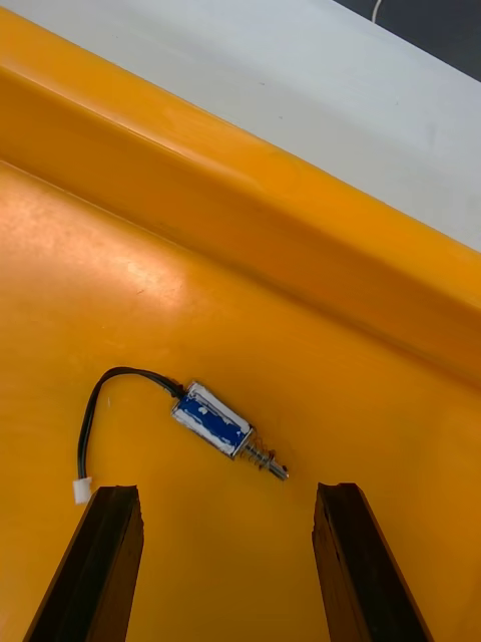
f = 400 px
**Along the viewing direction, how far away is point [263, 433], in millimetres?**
Somewhere near 161 mm.

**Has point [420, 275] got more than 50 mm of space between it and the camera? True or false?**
true

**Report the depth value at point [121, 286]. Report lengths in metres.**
I'd estimate 0.159 m.

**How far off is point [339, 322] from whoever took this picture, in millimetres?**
That's 167 mm.

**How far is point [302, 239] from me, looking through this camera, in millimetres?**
Roughly 112 mm.

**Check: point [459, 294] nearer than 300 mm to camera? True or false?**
true

